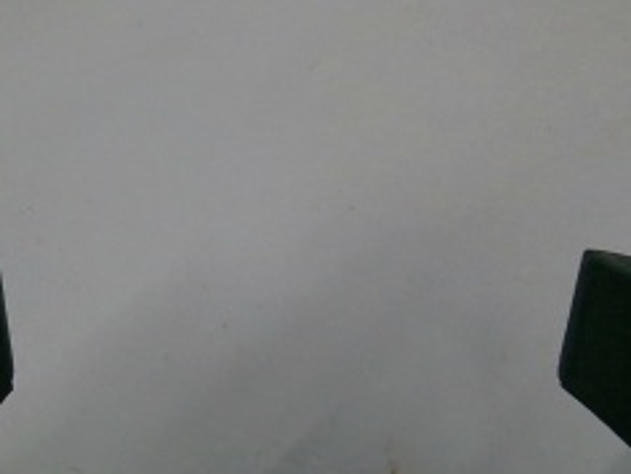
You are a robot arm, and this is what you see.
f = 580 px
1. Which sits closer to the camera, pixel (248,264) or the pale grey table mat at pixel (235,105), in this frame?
pixel (248,264)
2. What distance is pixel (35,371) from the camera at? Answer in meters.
0.150 meters
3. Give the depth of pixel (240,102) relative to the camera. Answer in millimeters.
194 millimeters
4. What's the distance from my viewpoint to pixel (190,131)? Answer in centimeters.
19.0 centimeters
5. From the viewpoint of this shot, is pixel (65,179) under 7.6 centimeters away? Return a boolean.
false
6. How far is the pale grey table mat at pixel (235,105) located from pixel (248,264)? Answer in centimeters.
6.2 centimeters
